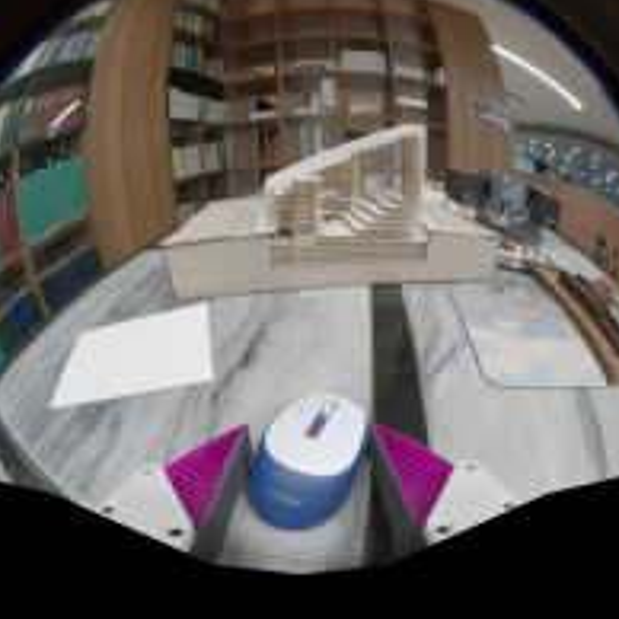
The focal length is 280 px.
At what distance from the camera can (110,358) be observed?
0.874 ft

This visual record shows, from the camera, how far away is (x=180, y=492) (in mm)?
80

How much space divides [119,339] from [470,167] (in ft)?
9.69

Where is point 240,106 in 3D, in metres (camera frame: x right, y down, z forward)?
(-0.726, -2.244, 2.390)

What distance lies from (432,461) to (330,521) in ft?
0.28

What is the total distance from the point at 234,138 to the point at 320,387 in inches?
118.43

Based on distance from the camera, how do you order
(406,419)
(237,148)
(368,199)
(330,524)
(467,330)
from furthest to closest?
(237,148) → (368,199) → (467,330) → (406,419) → (330,524)

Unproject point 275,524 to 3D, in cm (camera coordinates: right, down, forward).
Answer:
(-1.9, 12.5, 12.6)

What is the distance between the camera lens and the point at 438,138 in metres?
2.28

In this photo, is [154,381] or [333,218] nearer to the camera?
[154,381]

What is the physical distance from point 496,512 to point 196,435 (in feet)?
0.69

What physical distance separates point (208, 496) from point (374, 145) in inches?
17.12

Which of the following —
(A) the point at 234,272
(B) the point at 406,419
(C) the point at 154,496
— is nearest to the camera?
(C) the point at 154,496

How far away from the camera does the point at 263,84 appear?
2282mm

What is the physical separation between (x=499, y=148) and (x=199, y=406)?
3181 millimetres

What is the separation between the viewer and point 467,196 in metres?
0.63

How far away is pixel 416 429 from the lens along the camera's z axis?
199mm

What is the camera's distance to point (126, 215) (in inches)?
49.71

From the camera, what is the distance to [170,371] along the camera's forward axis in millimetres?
255

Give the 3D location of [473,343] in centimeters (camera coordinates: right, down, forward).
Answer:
(19.5, 3.7, 28.8)

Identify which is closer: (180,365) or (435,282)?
(180,365)

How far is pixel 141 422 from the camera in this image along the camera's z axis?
0.648 feet

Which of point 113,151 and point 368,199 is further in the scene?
point 113,151
